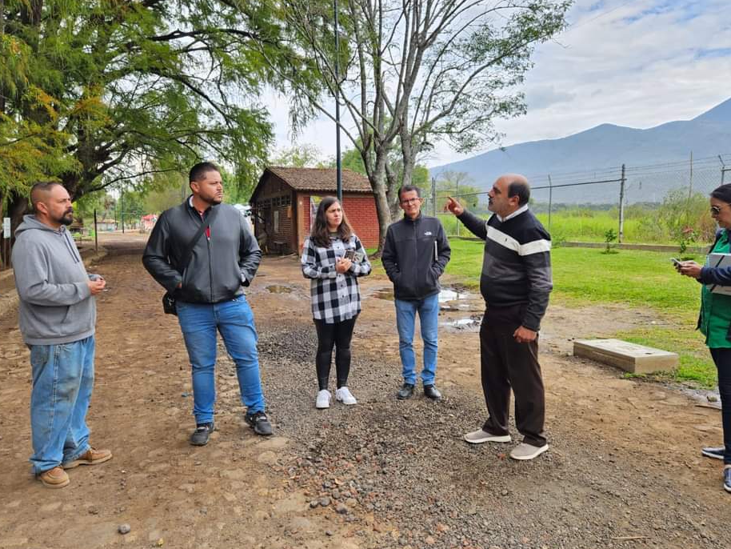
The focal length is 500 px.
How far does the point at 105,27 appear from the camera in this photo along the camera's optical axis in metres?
12.4

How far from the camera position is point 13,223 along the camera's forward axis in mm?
14278

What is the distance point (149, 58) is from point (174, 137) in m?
3.26

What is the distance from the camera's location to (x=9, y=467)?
3.24m

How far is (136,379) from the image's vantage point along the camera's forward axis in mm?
5027

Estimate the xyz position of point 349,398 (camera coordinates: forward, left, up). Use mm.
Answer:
(4123, 123, -1003)

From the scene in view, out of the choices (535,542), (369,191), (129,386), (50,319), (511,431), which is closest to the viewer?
(535,542)

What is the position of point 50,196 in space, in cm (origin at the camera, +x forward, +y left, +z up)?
(287, 175, 44)

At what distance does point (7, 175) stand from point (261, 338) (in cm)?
482

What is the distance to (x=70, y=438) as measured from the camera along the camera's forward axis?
3.19 meters

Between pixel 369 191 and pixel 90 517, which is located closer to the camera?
pixel 90 517

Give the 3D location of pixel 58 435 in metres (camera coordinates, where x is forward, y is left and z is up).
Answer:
(3.00, 1.77, -0.93)

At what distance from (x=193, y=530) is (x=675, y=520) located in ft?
7.83

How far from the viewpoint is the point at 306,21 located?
42.0 feet

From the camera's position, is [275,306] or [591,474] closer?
[591,474]

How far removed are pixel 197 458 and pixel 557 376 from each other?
3329 mm

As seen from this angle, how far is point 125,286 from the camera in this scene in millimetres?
12511

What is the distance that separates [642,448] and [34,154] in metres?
9.32

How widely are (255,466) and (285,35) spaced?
43.0 feet

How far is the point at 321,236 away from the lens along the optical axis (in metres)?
3.98

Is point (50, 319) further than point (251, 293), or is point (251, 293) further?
point (251, 293)

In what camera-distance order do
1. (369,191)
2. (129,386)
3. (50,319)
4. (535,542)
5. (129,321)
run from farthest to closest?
(369,191), (129,321), (129,386), (50,319), (535,542)

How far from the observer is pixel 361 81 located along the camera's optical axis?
15356mm
